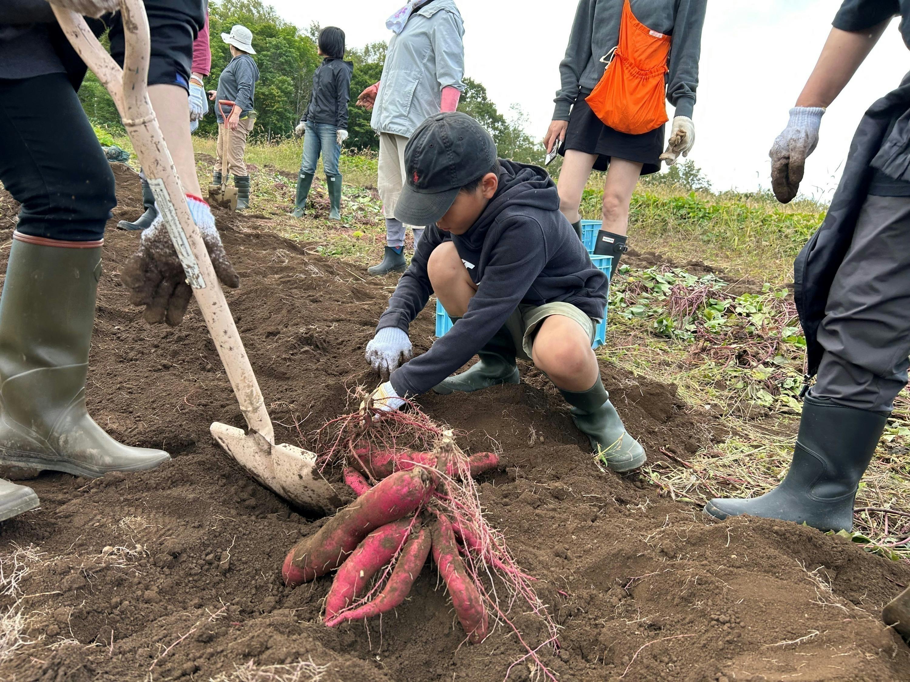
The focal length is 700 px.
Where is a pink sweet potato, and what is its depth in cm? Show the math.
Position in the image: (356, 524)
Edge pixels: (285, 576), (429, 473)
Apparent size = sqrt((429 - 285)**2 + (576 - 473)**2) = 177 px
True size ~ 23.2 cm
Depth = focal length * true size / apparent size = 700 * 23.2 / 177 = 91.8 cm
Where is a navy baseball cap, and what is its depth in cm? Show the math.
Position in the image: (442, 165)
Edge pixels: (404, 222), (473, 119)
Apparent size = sqrt((473 - 404)**2 + (222 - 119)**2) = 124 px
True size ~ 23.0 cm
Depth = focal length * true size / apparent size = 700 * 23.0 / 124 = 129.8 cm
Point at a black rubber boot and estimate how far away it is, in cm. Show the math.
Position in the image: (817, 470)
Edge pixels: (715, 517), (877, 412)
Apparent size = sqrt((877 - 715)**2 + (517 - 412)**2) = 193 px
True size ~ 32.4 cm
Depth = focal length * true size / apparent size = 700 * 32.4 / 193 = 117.5 cm
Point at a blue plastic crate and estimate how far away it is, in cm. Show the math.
Position in the image: (598, 335)
Edge pixels: (436, 323), (609, 279)
Apparent size = sqrt((609 - 436)**2 + (323 - 279)**2) = 179 px
True size ~ 51.7 cm
Depth = focal length * true size / apparent size = 700 * 51.7 / 179 = 202.2 cm
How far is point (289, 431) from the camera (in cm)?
136.0
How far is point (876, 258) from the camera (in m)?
1.094
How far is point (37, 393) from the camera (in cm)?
114.6
